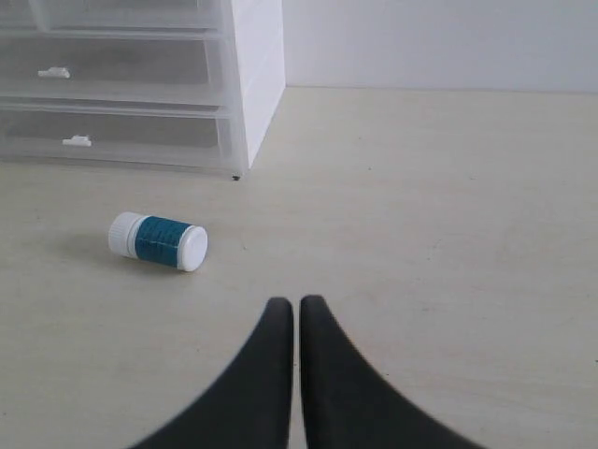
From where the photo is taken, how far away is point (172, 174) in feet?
1.602

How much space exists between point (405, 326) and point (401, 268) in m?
0.057

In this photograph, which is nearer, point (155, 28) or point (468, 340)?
point (468, 340)

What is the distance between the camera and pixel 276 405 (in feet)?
0.235

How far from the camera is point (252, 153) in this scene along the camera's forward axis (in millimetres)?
494

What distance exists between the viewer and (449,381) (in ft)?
0.950

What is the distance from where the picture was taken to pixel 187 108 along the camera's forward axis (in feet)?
1.461

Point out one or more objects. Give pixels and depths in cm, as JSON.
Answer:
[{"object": "bottle", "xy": [157, 239], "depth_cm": 36.1}]

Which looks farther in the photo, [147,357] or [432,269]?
[432,269]

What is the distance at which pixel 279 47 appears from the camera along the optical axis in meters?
0.609

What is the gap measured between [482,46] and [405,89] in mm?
110

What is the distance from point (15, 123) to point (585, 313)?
0.546 m

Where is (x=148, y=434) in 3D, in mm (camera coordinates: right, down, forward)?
(-86, 132, 268)

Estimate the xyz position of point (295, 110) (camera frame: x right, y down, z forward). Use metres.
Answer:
(-0.002, -0.124, 0.607)

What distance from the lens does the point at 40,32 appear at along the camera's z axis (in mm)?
418

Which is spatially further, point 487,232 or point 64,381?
point 487,232

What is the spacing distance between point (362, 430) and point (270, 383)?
20 mm

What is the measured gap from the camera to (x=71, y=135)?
482 mm
